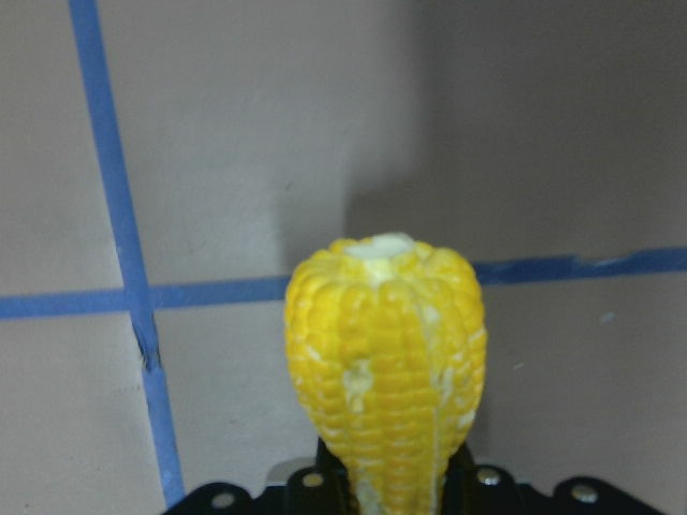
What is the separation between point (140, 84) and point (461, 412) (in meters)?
0.16

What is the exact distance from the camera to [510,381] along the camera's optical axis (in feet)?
0.71

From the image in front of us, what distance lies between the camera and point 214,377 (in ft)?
0.71

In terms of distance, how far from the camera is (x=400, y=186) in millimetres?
194

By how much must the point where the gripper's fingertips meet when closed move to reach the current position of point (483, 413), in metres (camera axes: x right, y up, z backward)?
(0.048, -0.011, -0.060)

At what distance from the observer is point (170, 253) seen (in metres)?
0.20

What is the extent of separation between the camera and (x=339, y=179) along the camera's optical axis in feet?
0.64

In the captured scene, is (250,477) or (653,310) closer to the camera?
(653,310)

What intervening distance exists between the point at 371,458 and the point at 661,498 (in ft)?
0.62

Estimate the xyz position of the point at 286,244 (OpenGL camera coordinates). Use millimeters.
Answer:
(-24, 6, -202)

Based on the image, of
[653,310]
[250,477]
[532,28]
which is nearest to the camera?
[532,28]

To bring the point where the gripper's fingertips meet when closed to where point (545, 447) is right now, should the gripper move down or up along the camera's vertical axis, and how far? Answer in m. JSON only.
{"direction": "down", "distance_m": 0.028}

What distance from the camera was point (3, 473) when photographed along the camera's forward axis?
23.3cm

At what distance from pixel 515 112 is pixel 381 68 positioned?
5.3 centimetres

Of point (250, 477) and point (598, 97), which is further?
point (250, 477)

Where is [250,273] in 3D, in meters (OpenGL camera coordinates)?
(-0.039, -0.006, -0.205)

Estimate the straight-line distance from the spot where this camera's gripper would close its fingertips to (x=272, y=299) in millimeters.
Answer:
76

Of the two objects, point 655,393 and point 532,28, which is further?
point 655,393

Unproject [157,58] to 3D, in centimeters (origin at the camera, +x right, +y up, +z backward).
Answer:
(-7.0, 7.4, -18.3)

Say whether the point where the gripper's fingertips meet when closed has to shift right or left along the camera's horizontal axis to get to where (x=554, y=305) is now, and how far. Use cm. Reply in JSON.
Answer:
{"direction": "right", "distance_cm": 7.4}

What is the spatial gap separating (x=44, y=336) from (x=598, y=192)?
23.7cm

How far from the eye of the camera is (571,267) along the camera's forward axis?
0.20 m

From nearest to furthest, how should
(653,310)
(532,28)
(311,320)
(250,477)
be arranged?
1. (311,320)
2. (532,28)
3. (653,310)
4. (250,477)

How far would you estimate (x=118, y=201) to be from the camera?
0.650ft

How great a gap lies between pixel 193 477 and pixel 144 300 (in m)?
0.09

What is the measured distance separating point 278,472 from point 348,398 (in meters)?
0.13

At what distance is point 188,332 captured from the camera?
0.697ft
